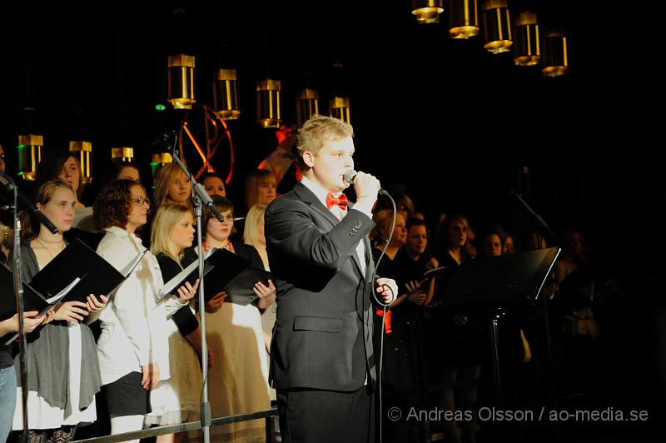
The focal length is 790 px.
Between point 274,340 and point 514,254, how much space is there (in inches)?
71.2

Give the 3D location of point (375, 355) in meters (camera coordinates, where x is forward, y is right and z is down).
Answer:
(3.35, 0.18, 0.56)

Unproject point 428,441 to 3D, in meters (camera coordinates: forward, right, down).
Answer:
(4.38, 0.52, 1.21)

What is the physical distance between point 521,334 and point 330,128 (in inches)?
156

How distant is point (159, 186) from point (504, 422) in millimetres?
2589

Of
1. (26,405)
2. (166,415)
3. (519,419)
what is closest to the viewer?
(26,405)

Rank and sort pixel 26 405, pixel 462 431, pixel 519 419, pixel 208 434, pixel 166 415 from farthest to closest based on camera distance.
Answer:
pixel 462 431 > pixel 519 419 > pixel 166 415 > pixel 208 434 > pixel 26 405

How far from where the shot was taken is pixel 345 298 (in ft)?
8.81

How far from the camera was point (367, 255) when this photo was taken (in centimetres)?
288

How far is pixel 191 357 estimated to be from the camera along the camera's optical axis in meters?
4.26

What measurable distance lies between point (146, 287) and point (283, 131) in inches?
243

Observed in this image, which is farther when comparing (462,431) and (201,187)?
(462,431)

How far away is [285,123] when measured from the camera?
1109 centimetres

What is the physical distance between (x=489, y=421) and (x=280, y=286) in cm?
363

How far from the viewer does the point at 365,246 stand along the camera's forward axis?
289cm

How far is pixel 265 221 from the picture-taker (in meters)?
2.82

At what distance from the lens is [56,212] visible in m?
3.81

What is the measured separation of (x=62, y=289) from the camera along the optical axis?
10.8 feet

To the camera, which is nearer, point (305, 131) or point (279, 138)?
point (305, 131)

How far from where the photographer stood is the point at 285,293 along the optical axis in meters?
2.71

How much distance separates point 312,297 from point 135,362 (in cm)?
160

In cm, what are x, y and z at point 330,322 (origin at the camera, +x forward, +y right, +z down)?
(263, -1, 34)

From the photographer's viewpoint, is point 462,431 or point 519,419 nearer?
point 519,419
